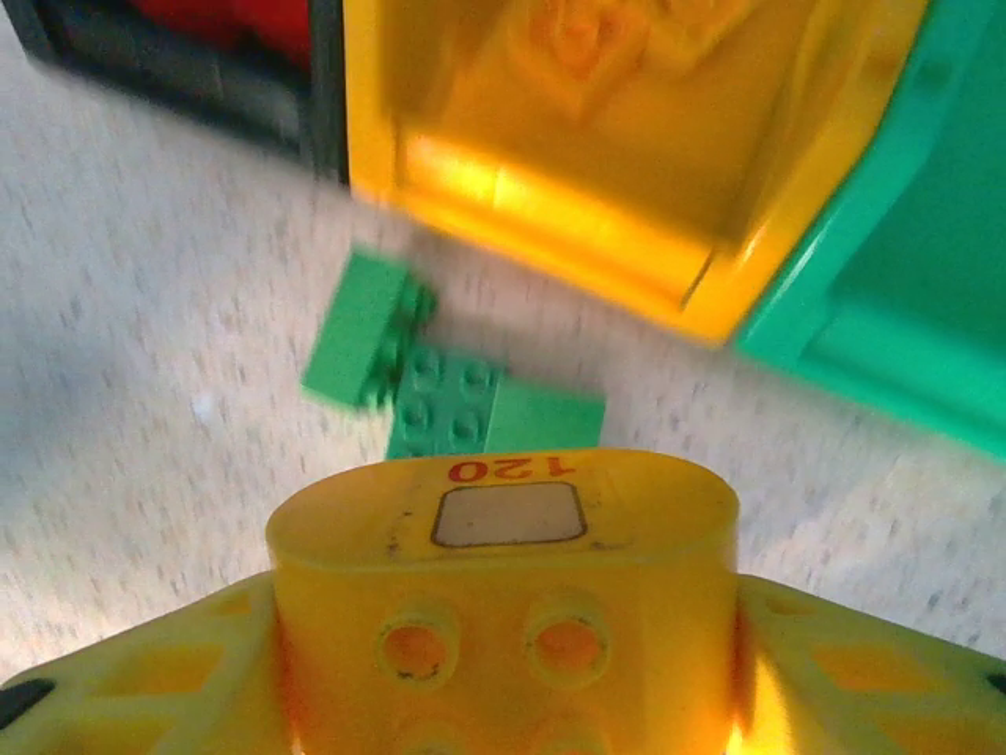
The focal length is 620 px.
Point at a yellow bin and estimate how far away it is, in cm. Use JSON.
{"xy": [629, 173], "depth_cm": 20.4}
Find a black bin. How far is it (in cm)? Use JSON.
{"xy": [173, 71], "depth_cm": 18.5}
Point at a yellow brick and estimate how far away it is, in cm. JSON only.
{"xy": [579, 44], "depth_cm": 19.4}
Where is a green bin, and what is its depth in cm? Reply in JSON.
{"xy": [896, 268], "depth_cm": 19.3}
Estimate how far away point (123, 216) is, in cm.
22.9
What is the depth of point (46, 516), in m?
0.228
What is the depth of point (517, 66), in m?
0.207
